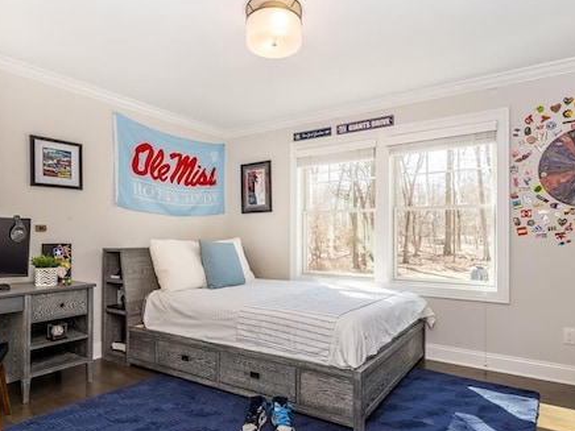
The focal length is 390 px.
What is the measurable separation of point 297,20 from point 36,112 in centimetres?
233

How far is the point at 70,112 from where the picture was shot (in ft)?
11.2

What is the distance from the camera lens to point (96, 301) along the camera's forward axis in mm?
3523

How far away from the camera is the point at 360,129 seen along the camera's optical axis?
400 centimetres

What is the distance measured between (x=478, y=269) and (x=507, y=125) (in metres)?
1.25

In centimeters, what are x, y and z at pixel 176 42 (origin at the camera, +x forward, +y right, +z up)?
(272, -77, 119)

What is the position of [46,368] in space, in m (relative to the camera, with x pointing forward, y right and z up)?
(2.72, -1.72, -1.10)

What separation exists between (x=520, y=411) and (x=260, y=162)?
11.3 feet

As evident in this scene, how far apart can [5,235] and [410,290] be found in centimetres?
333

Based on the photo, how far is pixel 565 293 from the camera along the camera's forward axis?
3.01 meters

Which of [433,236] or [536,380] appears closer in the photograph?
[536,380]

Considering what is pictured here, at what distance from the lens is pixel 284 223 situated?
4496 mm

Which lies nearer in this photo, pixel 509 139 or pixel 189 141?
pixel 509 139

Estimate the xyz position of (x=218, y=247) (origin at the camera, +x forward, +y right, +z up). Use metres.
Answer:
(3.78, -0.68, -0.31)

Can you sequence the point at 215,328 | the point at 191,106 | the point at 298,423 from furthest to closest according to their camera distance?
the point at 191,106
the point at 215,328
the point at 298,423

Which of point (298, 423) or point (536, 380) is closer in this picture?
point (298, 423)

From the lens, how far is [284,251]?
4482 mm

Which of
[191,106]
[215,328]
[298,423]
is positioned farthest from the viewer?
[191,106]

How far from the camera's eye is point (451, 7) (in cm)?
230

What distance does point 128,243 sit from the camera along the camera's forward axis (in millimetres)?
3855

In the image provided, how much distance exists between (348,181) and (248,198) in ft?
4.19

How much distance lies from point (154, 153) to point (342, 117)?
201 cm

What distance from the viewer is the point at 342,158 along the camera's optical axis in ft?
13.6
